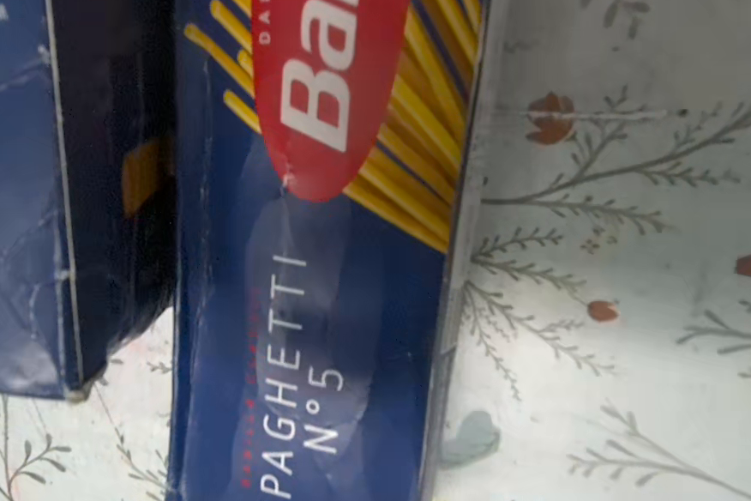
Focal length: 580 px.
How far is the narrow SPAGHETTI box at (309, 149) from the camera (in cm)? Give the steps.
Real size ≈ 6.4 cm
Edges: (179, 144), (463, 156)
Size in pixels = √((463 − 179)² + (156 − 144)²) = 284 px
Distance = focal length × real size ÷ size in pixels = 580 × 6.4 ÷ 284 = 13.1 cm
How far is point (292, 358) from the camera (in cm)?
13.6
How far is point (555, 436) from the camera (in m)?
0.165
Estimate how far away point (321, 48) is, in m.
0.117
